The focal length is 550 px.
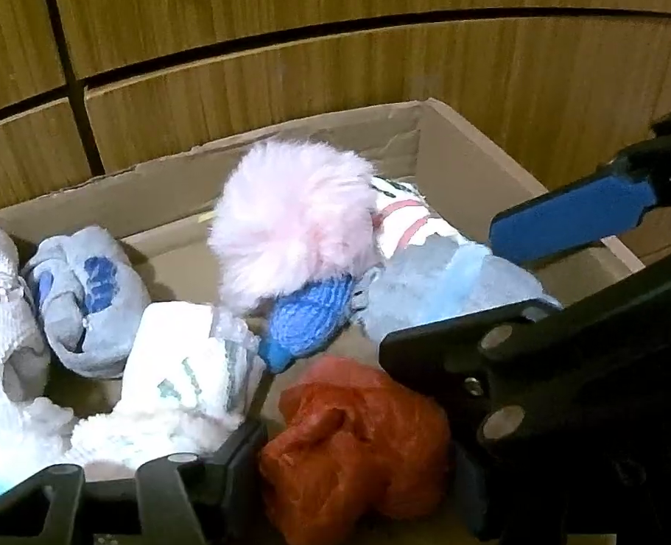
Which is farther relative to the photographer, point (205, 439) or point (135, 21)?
point (135, 21)

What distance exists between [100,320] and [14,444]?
49 millimetres

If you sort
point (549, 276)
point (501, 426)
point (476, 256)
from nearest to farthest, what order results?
point (501, 426) < point (476, 256) < point (549, 276)

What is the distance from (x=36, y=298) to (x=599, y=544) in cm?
19.1

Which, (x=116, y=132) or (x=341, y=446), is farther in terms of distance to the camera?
(x=116, y=132)

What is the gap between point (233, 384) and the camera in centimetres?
14.3

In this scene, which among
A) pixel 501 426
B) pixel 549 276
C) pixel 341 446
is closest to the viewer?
pixel 501 426

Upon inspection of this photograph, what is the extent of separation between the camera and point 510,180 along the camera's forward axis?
0.593 ft

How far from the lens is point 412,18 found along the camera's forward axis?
20.5cm

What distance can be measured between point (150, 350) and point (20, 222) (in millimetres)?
92

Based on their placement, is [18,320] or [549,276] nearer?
[18,320]

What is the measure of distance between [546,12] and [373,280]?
16.5 centimetres

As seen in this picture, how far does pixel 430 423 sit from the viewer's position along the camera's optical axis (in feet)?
0.414

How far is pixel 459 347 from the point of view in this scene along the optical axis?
0.117 m

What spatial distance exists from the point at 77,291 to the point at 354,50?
0.445 ft

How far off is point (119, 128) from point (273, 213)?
74mm

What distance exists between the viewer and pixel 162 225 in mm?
215

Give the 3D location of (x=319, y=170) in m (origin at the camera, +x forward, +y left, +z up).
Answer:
(0.167, 0.005, 0.031)

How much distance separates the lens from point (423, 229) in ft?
0.620

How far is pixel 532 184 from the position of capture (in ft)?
0.574

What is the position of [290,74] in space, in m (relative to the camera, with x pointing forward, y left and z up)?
(0.201, 0.018, 0.076)

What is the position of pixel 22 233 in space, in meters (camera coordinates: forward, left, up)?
(0.188, 0.121, 0.017)

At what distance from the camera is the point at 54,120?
173mm
